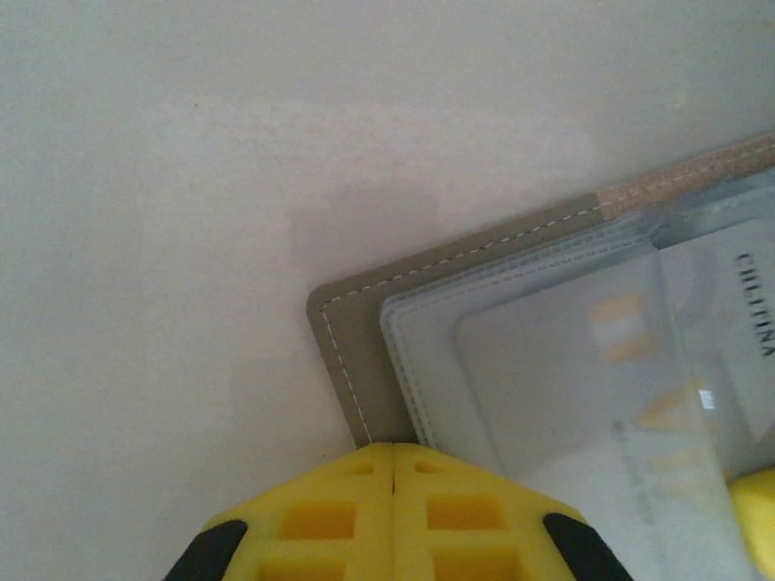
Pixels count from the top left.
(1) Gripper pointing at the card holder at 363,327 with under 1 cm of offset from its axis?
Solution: No.
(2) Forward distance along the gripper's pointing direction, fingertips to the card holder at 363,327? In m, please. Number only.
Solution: 0.011
